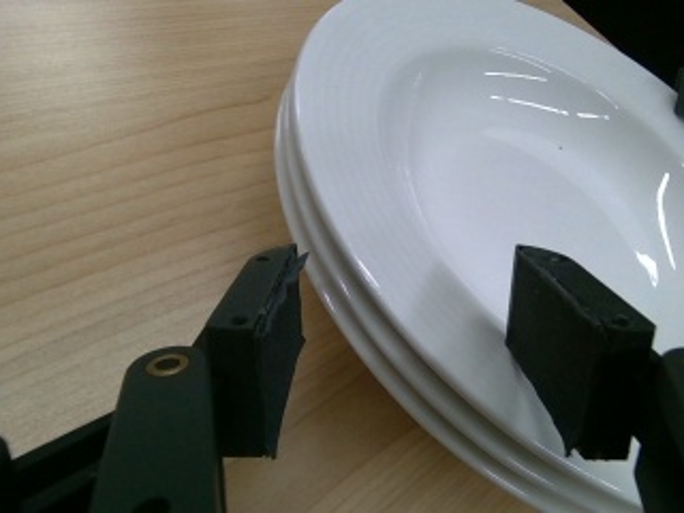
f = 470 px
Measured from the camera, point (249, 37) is 22 cm away.
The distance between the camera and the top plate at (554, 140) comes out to 21 cm.
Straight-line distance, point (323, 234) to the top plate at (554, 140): 16 cm.
